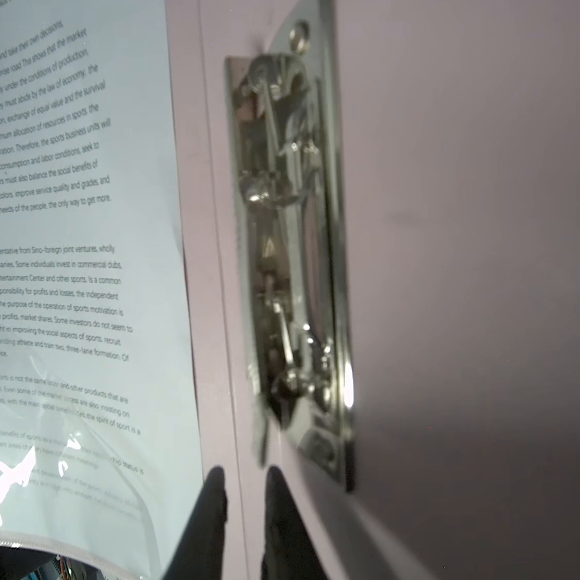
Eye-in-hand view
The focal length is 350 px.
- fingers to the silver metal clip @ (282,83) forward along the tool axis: 0.03 m
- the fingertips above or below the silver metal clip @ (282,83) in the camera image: below
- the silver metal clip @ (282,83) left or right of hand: right
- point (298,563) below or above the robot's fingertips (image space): below
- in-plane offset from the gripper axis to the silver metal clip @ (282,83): 0.01 m right / 0.09 m up
